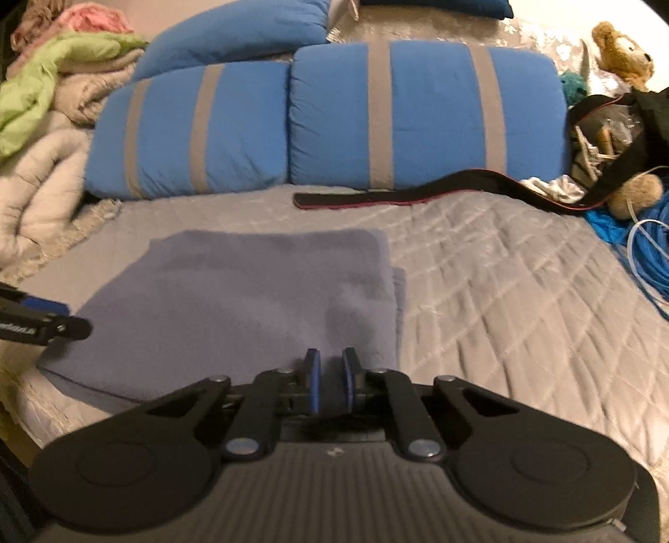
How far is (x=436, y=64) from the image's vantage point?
47.0 centimetres

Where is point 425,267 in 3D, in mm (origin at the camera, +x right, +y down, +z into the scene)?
(104, -16, 333)

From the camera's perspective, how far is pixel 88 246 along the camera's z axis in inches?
19.01

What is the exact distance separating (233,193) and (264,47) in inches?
15.70

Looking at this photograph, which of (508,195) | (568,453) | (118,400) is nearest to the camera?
(568,453)

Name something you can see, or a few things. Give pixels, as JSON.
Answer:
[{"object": "teddy", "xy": [623, 50]}]

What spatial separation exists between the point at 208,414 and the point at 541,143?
66.0 cm

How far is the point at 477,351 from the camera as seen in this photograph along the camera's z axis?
0.707 feet

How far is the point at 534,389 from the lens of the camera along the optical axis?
175 mm

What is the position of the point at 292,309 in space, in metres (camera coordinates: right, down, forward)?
(-0.025, 0.017, 0.192)

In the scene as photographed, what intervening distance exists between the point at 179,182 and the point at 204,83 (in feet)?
0.81

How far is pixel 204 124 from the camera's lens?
22.93 inches

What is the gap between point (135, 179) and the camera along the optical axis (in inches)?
24.86

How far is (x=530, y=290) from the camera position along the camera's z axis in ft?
0.87

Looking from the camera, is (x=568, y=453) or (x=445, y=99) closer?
(x=568, y=453)

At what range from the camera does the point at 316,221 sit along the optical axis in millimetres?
478

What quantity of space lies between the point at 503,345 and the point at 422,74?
52.4 cm

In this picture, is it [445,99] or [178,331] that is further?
[445,99]
